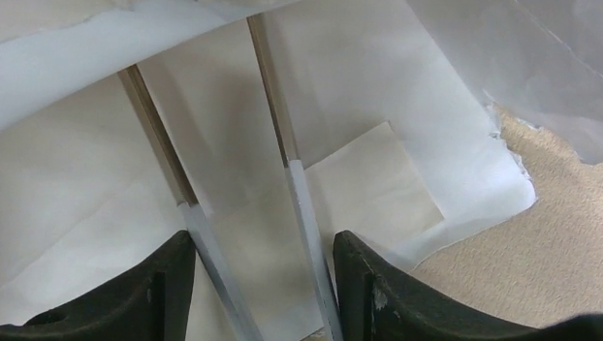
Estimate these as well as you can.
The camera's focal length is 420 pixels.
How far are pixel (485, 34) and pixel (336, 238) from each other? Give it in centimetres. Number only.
9.1
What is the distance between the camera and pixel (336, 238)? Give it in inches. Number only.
5.7
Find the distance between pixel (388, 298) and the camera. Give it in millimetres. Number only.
87
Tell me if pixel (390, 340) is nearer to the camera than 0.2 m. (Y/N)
Y
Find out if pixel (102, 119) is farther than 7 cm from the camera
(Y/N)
Y
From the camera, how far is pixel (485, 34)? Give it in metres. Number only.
0.158
